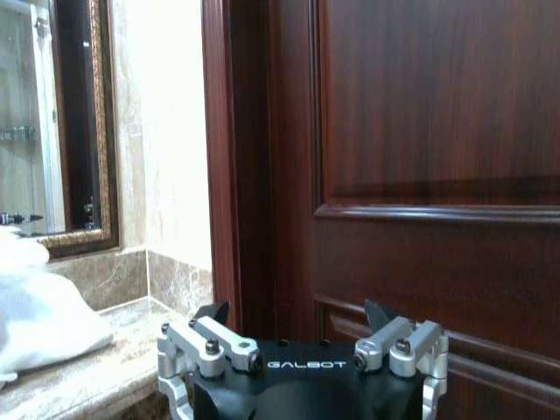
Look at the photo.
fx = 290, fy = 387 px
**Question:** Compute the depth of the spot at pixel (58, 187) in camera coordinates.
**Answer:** ~1899 millimeters

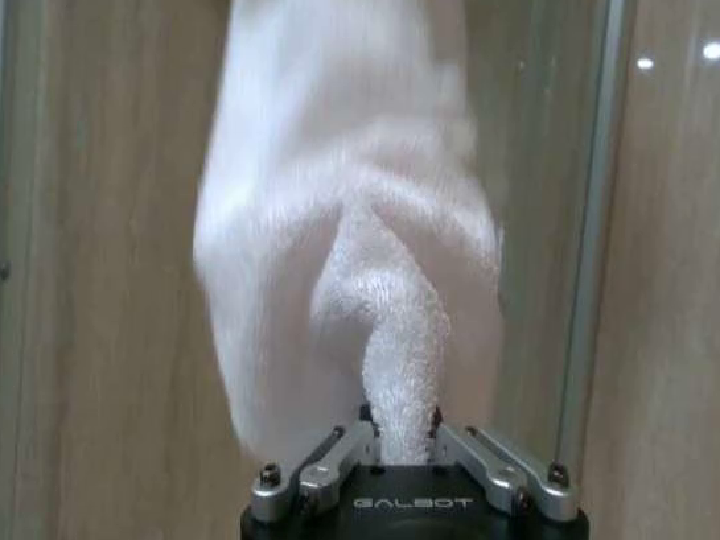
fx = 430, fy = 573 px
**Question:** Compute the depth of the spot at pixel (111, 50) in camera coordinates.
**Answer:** ~943 millimeters

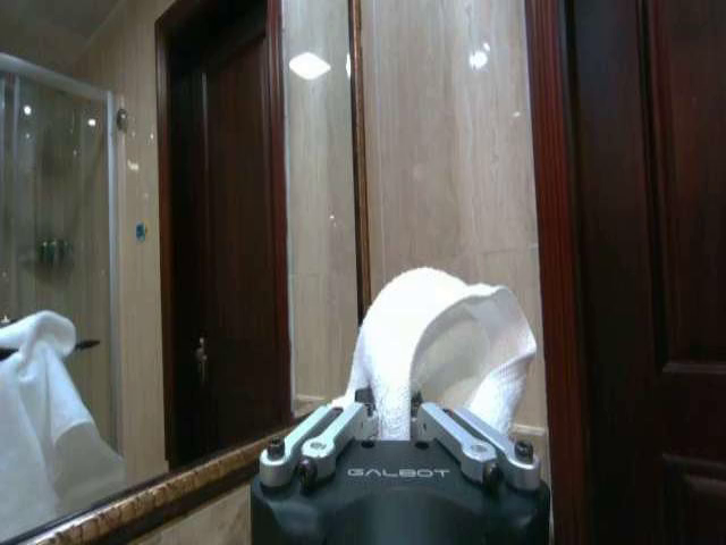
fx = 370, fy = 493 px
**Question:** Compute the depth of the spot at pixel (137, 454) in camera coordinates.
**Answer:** ~1690 millimeters

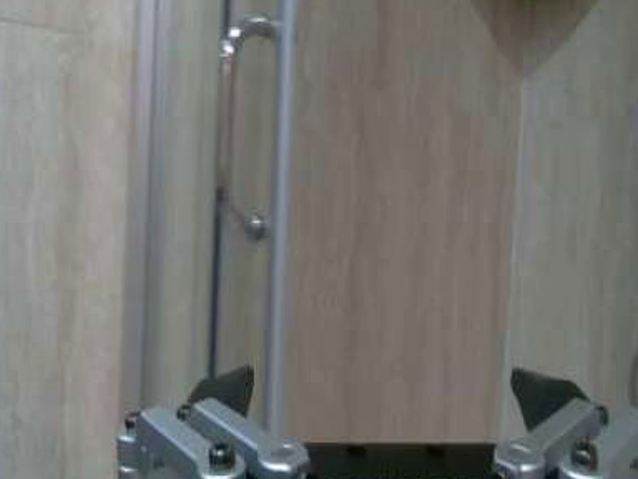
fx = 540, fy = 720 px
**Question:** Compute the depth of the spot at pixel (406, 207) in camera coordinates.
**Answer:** ~1106 millimeters

